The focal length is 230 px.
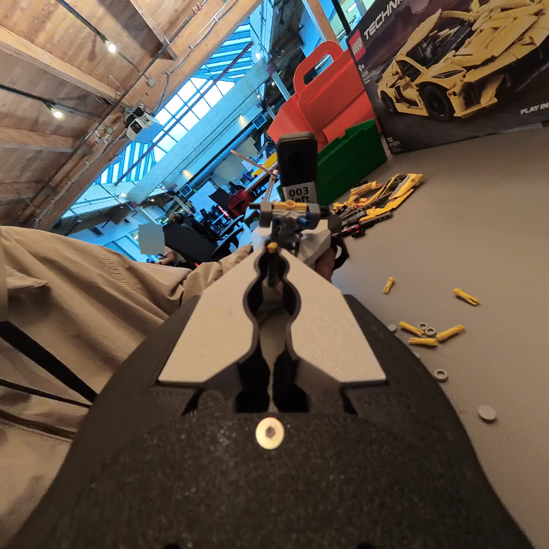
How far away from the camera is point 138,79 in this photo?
12.320 ft

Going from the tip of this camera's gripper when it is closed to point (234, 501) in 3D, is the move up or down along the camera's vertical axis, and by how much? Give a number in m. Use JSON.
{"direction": "down", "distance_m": 0.055}

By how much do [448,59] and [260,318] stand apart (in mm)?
490

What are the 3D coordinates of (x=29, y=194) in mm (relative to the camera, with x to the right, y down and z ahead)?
(-4435, -1449, 4176)

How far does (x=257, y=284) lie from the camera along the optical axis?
0.338ft

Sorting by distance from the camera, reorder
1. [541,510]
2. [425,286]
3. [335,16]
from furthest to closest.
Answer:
1. [335,16]
2. [425,286]
3. [541,510]

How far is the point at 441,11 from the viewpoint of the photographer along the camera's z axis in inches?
12.35

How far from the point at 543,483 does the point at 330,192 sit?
1.935 feet

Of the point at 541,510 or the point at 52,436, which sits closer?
the point at 541,510

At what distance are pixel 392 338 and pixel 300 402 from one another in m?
0.185

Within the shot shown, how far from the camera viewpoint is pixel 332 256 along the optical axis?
223 millimetres

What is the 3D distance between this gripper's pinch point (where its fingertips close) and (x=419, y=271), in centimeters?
19.2

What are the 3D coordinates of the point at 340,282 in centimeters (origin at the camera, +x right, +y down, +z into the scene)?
(9.6, 1.1, 33.4)

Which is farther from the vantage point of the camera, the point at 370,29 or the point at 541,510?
the point at 370,29

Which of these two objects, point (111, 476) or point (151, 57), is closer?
point (111, 476)

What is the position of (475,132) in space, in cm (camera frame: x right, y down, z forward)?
(32.8, -23.2, 37.6)

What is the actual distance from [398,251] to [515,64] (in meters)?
0.266

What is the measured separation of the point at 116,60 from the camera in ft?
11.687

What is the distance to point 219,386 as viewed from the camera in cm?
6.5

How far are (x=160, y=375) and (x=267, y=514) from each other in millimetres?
42

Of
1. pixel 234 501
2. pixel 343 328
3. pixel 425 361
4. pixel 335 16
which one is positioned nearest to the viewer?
pixel 234 501

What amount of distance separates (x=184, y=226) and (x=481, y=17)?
3.564 m

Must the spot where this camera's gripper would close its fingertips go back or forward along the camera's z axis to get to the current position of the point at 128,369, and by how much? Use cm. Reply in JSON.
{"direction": "back", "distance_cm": 8.5}

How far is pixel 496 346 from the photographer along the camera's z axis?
0.528ft

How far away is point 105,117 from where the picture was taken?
13.405 ft

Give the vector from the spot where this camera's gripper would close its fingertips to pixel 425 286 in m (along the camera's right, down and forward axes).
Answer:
(0.155, 0.028, 0.083)

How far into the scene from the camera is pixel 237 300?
9.2cm
